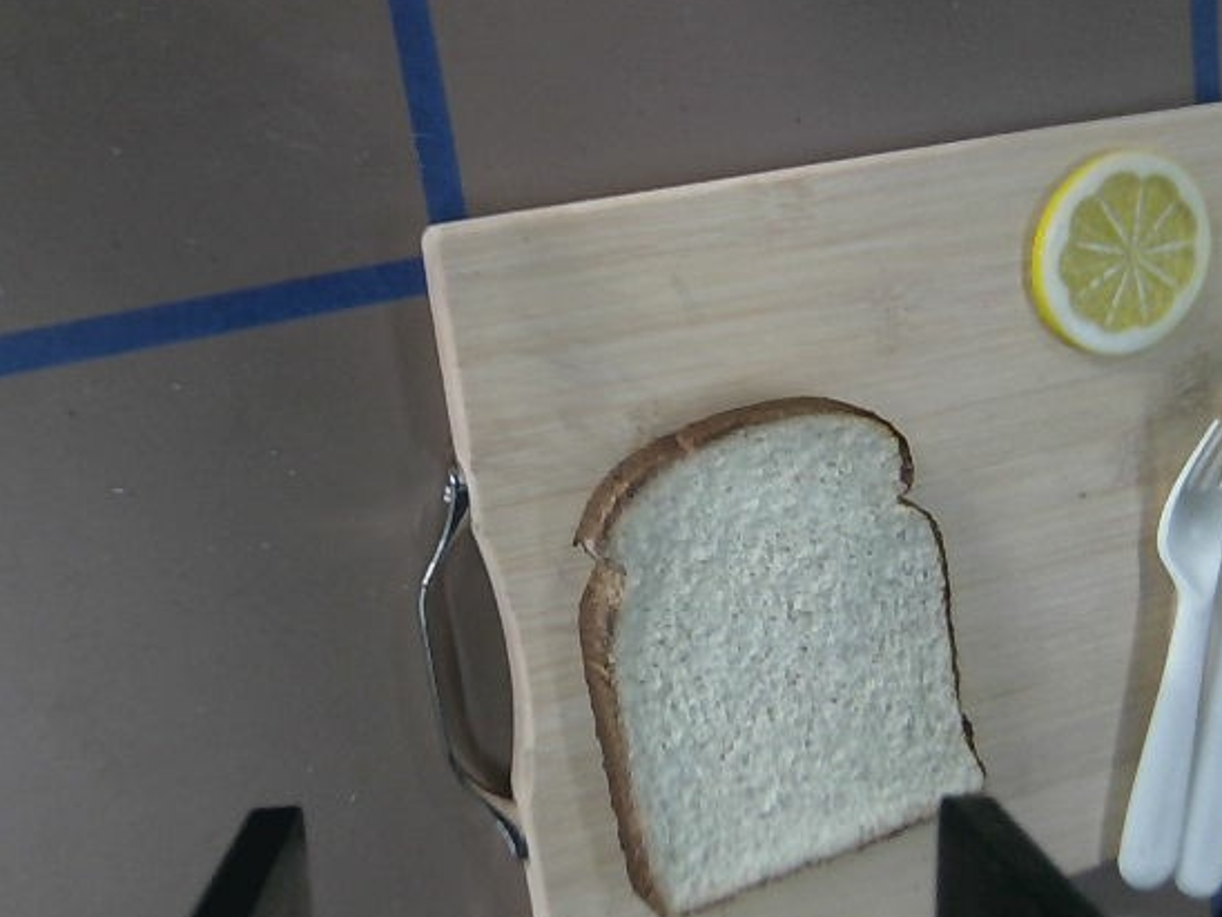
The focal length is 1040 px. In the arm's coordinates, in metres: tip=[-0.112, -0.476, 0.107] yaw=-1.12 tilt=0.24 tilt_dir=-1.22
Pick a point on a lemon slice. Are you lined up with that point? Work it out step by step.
Lemon slice: at (1118, 251)
Where the gripper would land: (472, 603)
Offset right in the picture ≈ 0.187 m
Offset up in the picture ≈ 0.092 m
Picture right, in the arm's axes = (cos(yaw), sin(yaw)) = (cos(-1.12), sin(-1.12)) = (0.436, -0.900)
Picture up, in the arm's axes = (-sin(yaw), cos(yaw)) = (0.900, 0.436)
Move = offset right * picture right + offset up * picture up = 0.187 * (0.436, -0.900) + 0.092 * (0.900, 0.436) = (0.164, -0.128) m
Target = tip + move = (-0.112, -0.476) + (0.164, -0.128) = (0.052, -0.604) m
Distance to move = sqrt(0.164^2 + (-0.128)^2) = 0.208 m
Lined up (within 0.02 m)? 0.208 >= 0.02, so no
